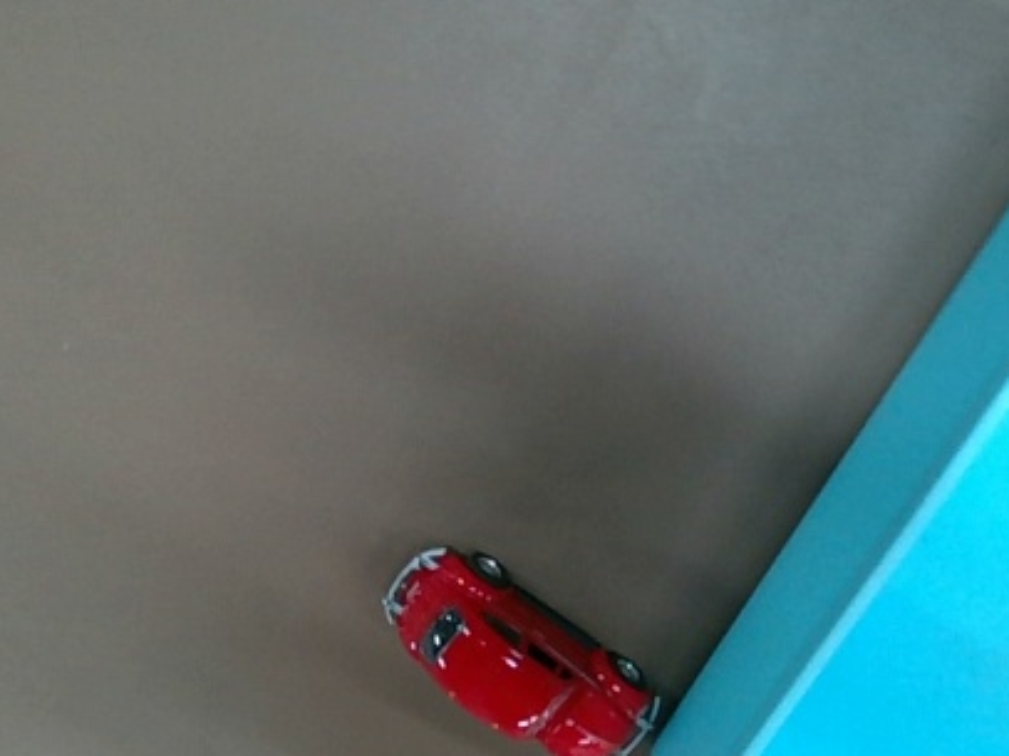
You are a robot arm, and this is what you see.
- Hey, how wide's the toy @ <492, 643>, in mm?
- Approximately 51 millimeters
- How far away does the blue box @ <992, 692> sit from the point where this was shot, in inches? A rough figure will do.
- Approximately 15 inches
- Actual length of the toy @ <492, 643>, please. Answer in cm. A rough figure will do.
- Approximately 12 centimeters
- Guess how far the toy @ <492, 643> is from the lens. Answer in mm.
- Approximately 359 millimeters
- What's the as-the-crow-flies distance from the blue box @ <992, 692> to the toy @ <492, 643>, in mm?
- Approximately 198 millimeters
